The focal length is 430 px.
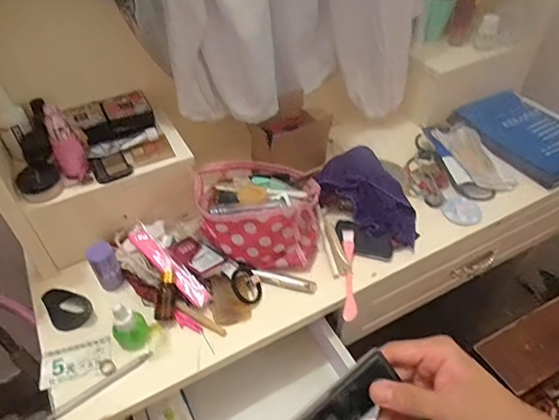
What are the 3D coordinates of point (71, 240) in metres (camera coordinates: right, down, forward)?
(-0.327, 0.048, 0.665)

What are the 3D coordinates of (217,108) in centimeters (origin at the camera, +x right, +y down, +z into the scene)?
(-10.2, -16.6, 70.4)

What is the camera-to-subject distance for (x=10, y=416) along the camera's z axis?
1.20 metres

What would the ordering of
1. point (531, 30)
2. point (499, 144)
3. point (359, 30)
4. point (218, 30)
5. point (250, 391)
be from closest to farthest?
point (218, 30), point (250, 391), point (359, 30), point (499, 144), point (531, 30)

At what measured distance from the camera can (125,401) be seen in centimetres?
53.3

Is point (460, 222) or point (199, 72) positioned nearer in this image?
point (199, 72)

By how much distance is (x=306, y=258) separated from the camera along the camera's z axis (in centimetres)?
66.2

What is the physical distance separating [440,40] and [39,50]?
718 millimetres

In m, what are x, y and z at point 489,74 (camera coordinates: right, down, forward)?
(0.427, -0.275, 0.899)

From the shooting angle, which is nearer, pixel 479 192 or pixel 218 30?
pixel 218 30

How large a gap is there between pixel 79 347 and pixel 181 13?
463 mm

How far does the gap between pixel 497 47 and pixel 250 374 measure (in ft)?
2.49

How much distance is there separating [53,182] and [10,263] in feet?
1.13

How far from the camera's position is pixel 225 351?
0.58m

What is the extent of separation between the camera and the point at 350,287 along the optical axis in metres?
0.65

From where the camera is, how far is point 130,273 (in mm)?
644

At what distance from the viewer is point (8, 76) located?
590 mm

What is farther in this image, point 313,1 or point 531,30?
point 531,30

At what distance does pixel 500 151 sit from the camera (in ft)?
2.80

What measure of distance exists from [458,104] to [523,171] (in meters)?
0.20

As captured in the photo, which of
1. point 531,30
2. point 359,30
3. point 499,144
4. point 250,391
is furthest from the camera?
point 531,30

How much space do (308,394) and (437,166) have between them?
459mm

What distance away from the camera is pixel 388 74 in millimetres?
823
